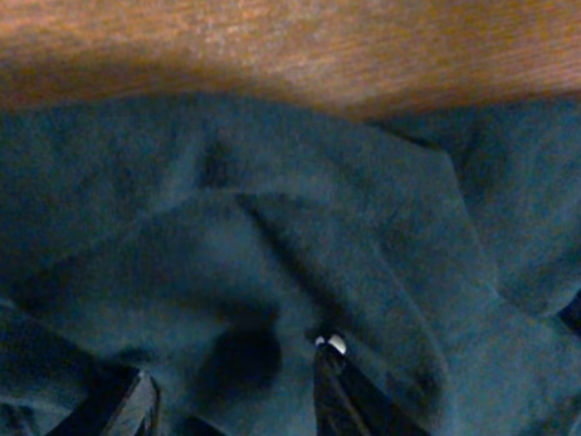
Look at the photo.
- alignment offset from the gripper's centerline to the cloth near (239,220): Right: 0.1 cm / up: 2.9 cm.
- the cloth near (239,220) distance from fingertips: 3.4 cm.
